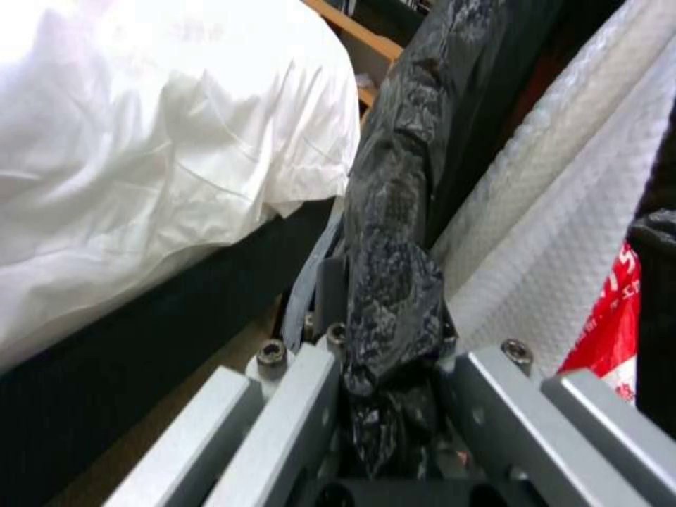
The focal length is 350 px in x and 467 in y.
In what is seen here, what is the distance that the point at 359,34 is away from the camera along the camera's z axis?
1.872 metres

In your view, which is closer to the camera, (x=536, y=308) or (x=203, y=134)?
(x=536, y=308)

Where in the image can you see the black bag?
(392,310)

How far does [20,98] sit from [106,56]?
0.064 metres

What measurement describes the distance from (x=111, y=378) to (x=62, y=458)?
74 millimetres

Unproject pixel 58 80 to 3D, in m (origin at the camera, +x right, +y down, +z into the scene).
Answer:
(-0.180, -0.083, 0.222)

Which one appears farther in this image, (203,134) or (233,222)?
(233,222)

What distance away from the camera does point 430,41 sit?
118 mm

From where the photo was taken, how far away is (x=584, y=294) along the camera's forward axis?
12.4 cm

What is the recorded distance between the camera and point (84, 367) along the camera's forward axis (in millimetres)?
328

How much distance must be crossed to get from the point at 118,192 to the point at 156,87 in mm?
71

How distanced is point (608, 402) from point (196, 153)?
328mm

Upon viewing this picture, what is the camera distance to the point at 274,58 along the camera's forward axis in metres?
0.406

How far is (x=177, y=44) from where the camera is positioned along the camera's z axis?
11.79 inches

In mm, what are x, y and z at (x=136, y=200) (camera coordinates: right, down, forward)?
(-164, -32, 282)

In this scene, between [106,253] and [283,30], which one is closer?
[106,253]

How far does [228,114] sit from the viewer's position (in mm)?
342

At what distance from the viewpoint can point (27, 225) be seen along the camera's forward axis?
21.7 cm
